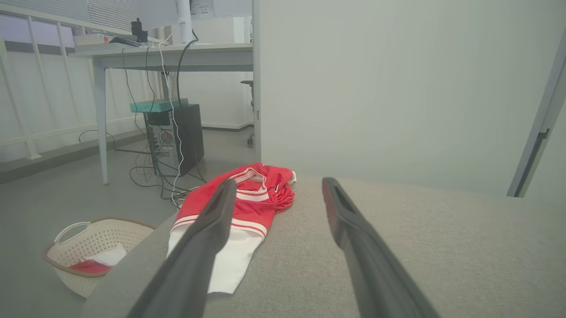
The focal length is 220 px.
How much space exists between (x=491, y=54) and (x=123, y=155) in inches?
95.98

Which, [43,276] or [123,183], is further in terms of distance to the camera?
[123,183]

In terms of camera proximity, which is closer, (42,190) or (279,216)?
(279,216)

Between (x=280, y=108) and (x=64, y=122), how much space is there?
75.33 inches

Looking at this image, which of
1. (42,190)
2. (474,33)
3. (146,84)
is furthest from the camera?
(146,84)

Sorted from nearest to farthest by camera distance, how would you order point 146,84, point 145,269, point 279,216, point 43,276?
point 145,269 < point 279,216 < point 43,276 < point 146,84

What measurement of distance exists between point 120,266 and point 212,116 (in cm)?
289.0

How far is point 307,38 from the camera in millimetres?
742

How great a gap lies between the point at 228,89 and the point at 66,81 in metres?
1.579

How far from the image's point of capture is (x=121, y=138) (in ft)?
6.807

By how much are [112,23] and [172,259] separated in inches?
103.50

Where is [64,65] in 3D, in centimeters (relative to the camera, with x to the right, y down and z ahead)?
(-168.2, -80.4, 157.5)

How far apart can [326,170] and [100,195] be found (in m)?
1.331

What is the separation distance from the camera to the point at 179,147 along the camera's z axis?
1.406 m

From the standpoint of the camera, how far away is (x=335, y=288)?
10.22 inches

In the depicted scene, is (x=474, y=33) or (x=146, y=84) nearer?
(x=474, y=33)

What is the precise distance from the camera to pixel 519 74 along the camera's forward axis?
0.636 meters

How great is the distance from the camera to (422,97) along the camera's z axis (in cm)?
72.6

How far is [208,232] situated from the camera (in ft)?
0.242

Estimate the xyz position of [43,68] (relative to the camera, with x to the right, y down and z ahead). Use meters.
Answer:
(-1.711, -0.726, 1.439)

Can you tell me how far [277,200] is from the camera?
0.396 m

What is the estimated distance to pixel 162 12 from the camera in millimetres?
945

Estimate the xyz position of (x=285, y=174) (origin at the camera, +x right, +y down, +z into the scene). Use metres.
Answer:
(0.005, 0.011, 0.449)
